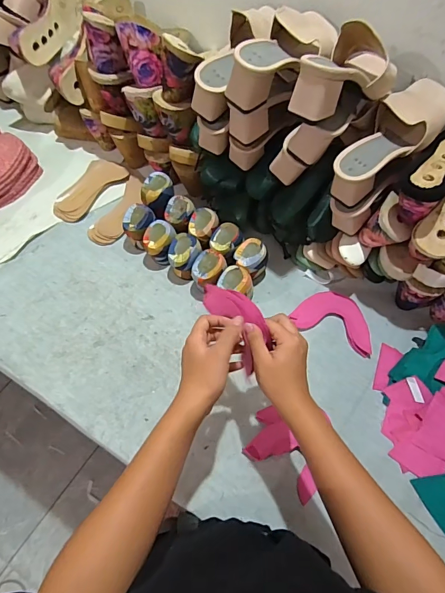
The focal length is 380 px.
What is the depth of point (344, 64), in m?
0.454
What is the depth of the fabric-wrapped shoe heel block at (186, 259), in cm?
66.6
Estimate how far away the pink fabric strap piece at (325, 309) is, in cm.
65.6
